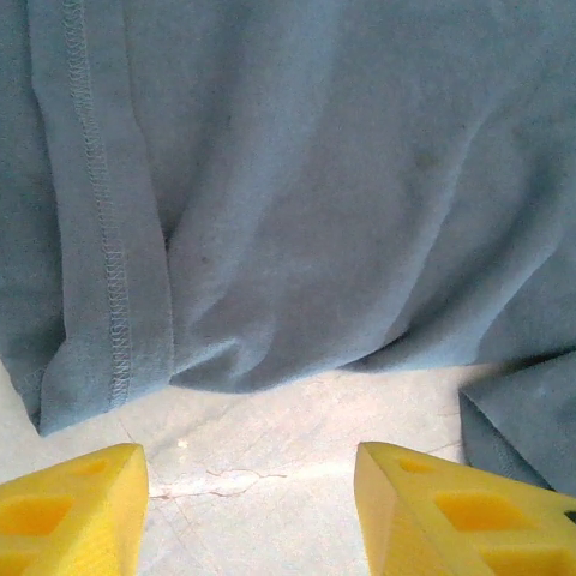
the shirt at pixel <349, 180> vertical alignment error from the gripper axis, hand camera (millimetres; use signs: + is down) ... -26
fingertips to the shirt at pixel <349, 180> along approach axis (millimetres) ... 133
